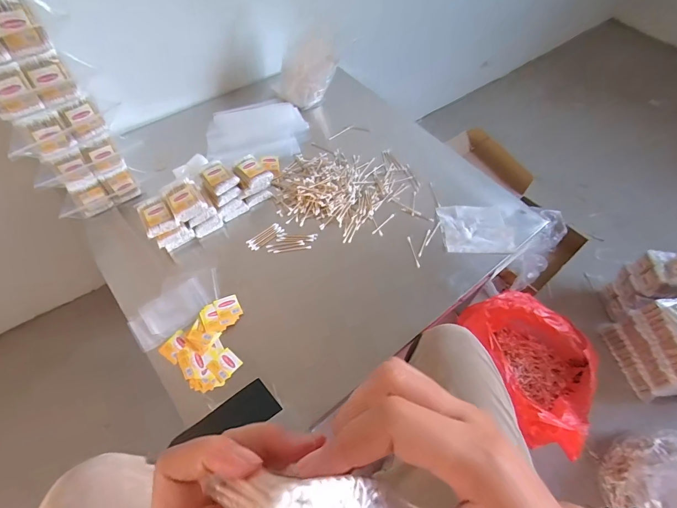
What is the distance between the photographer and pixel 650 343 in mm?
940

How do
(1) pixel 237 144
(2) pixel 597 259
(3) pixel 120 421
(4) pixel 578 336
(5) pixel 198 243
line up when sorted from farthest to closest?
1. (2) pixel 597 259
2. (3) pixel 120 421
3. (4) pixel 578 336
4. (1) pixel 237 144
5. (5) pixel 198 243

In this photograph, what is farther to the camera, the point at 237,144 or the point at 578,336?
the point at 578,336

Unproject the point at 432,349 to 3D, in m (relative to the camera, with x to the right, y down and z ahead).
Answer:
(0.151, 0.153, 0.591)

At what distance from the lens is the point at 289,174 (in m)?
0.811

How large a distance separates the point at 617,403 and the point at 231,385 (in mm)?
1116

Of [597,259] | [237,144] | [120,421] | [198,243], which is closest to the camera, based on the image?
[198,243]

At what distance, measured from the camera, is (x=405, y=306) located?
748mm

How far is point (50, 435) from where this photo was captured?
0.993 metres

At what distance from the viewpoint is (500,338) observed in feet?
3.512

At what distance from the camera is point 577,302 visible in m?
1.201

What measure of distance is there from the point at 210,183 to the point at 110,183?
0.635 ft

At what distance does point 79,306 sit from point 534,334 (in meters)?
1.318

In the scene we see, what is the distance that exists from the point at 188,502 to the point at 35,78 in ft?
2.088

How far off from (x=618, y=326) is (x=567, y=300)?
0.211 meters

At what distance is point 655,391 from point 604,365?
0.185 m

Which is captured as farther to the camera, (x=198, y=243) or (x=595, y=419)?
(x=595, y=419)

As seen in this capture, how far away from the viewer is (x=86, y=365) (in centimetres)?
105.3

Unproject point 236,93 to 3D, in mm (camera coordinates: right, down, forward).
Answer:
(-258, -404, 929)

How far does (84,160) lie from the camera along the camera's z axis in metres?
0.658

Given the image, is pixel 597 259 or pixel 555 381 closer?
pixel 555 381

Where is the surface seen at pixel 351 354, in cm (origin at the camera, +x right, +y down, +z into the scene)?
(2.8, 22.0, 80.5)

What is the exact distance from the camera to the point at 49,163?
24.68 inches
